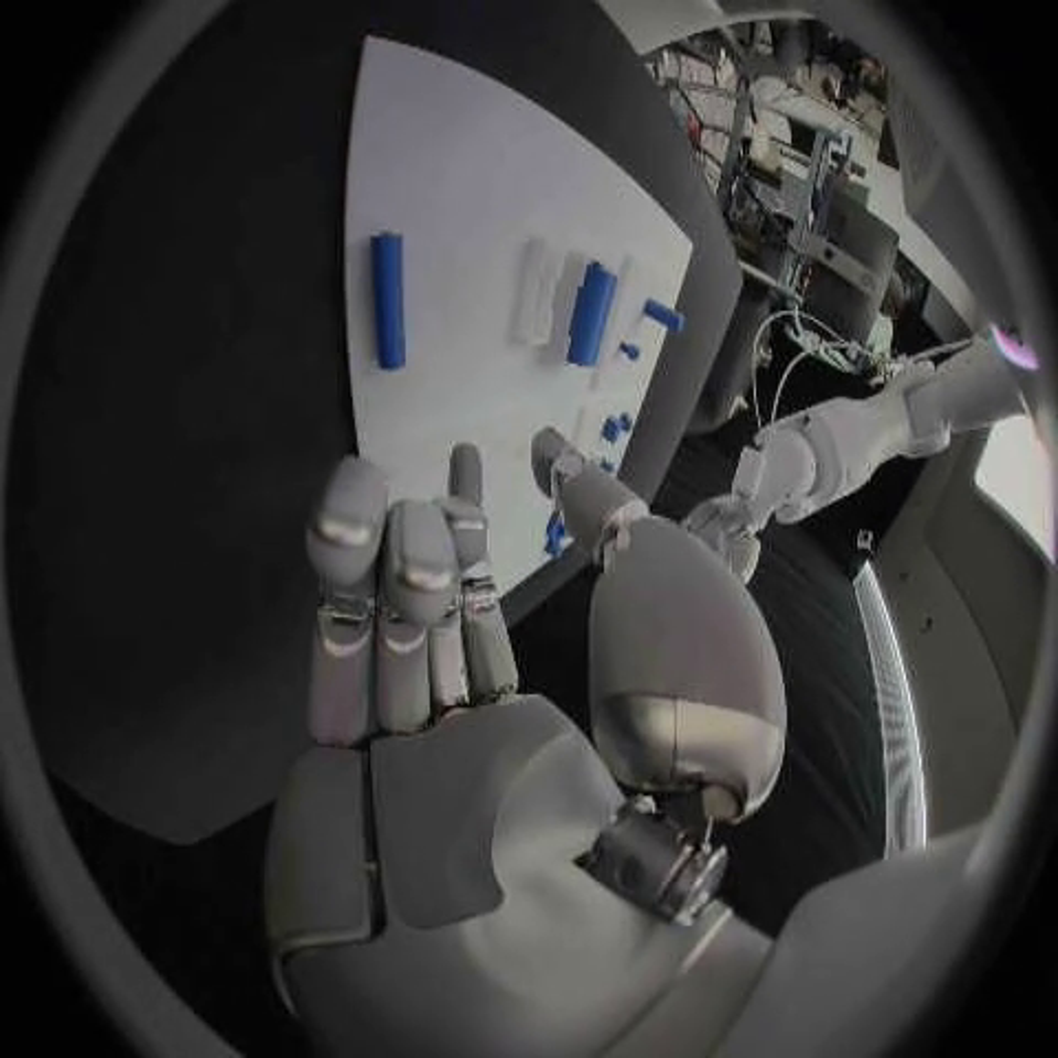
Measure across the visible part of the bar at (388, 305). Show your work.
True size ≈ 5.0 cm
Opposite edges: (386, 232), (390, 368)
Size in the image = √((390 − 386)² + (368 − 232)²) = 136 px
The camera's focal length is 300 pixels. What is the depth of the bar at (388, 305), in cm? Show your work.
Depth = focal length × true size / size in the image = 300 × 5.0 / 136 = 11.0 cm
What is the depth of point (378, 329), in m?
0.115
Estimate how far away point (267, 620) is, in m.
0.157
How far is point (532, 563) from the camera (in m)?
0.410
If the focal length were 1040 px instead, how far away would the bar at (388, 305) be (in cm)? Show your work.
Depth = focal length × true size / size in the image = 1040 × 5.0 / 136 = 38.2 cm
